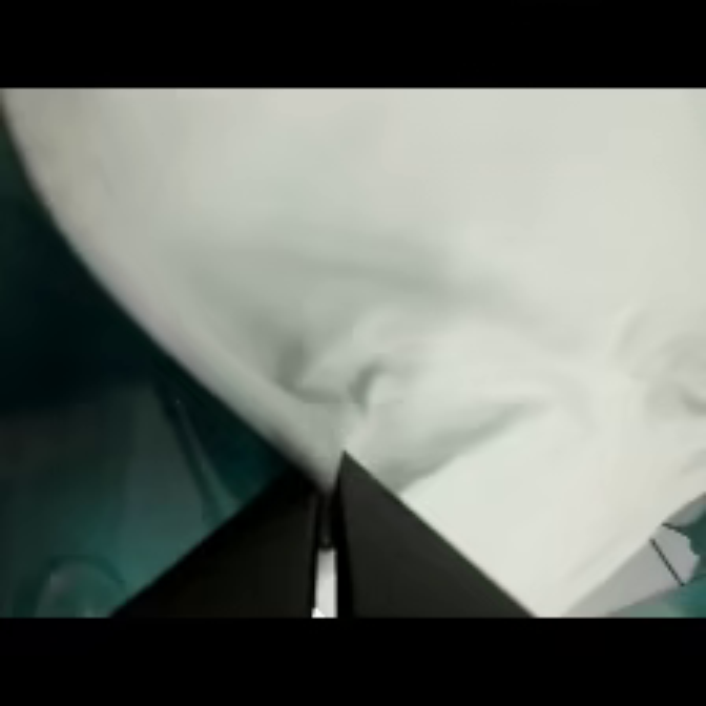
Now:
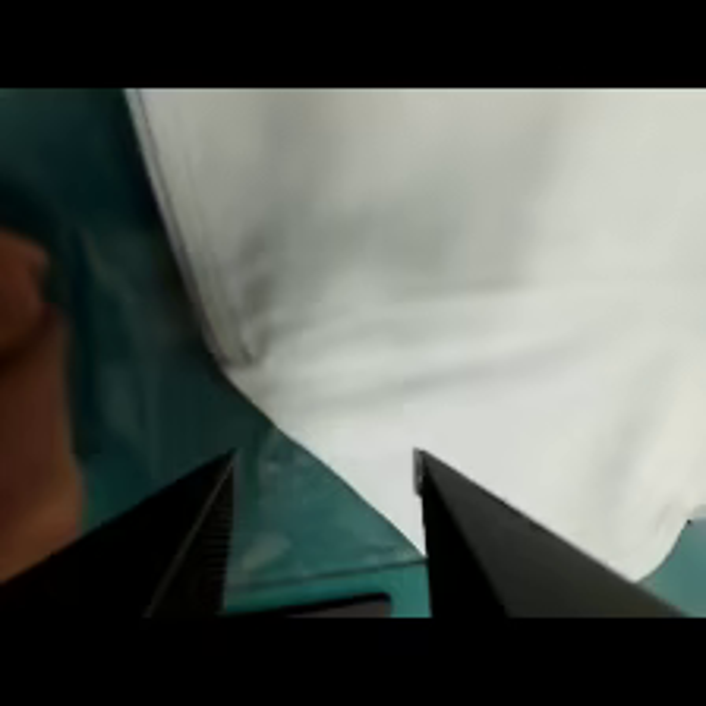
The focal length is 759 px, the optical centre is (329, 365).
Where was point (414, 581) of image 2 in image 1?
out of view
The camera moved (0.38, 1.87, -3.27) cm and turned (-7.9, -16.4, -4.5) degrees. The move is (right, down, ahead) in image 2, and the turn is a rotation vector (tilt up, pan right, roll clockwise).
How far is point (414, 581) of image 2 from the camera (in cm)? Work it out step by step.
Match in image 1: out of view, so can't triangulate
Estimated depth ≈ 29.2 cm
